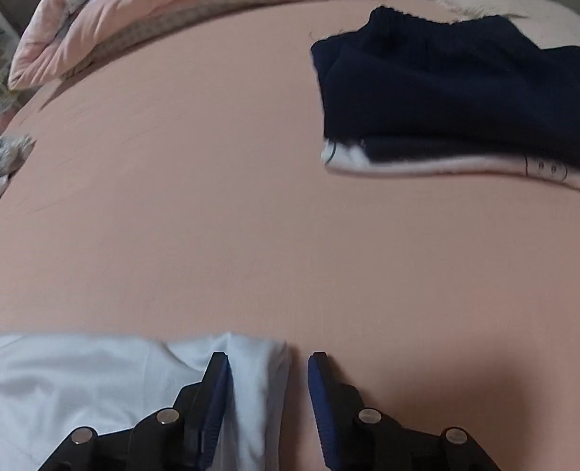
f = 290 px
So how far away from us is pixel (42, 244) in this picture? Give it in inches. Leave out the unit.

9.2

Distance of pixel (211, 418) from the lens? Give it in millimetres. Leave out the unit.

73

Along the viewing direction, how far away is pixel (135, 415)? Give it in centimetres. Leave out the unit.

11.4

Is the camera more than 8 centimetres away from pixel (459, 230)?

Yes

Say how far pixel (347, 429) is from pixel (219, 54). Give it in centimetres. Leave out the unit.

42.0

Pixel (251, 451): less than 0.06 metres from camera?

No

